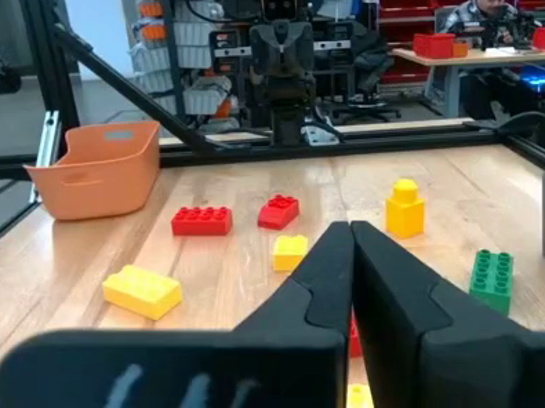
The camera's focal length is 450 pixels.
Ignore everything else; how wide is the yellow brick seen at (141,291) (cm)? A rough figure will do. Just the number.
4
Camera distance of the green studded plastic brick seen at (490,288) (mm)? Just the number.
360
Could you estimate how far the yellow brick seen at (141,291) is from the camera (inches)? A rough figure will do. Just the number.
15
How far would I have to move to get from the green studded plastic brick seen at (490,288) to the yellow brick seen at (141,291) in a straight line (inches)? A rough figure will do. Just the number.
11
